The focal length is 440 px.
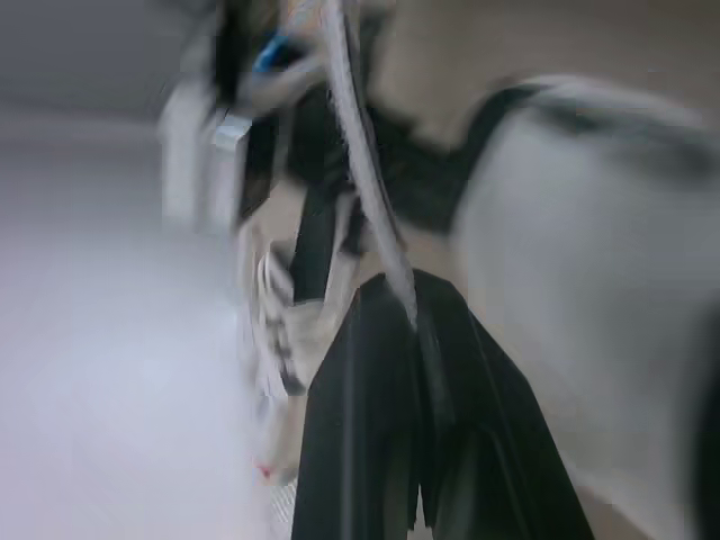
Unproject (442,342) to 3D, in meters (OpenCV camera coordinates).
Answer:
(0.012, 0.011, 0.065)

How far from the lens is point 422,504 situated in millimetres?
66

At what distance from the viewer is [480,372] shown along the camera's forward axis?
0.062 m

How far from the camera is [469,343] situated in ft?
0.216

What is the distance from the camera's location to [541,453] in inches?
2.27

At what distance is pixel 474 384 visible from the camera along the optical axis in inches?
2.36

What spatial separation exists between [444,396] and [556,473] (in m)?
0.017

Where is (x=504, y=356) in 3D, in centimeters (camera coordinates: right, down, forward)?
(2.2, 1.3, 6.8)

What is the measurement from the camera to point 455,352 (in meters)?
0.064

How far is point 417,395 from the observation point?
0.204 ft

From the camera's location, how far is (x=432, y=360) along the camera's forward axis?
0.063m

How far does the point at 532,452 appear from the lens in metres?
0.057

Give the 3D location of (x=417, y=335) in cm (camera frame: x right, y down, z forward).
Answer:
(0.8, 1.0, 6.8)
